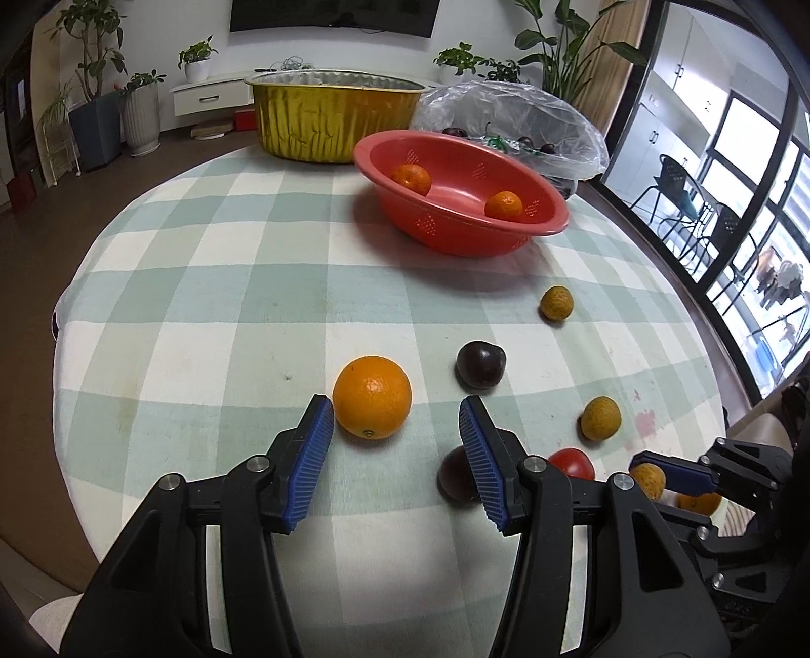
The width across the big orange works out to 3.4 cm.
Weighing the dark plum against the green-and-white checked cloth for camera distance, the nearer is the dark plum.
The 3D distance between the dark plum at pixel (455, 476) and the green-and-white checked cloth at pixel (212, 314) comes to 16.5 cm.
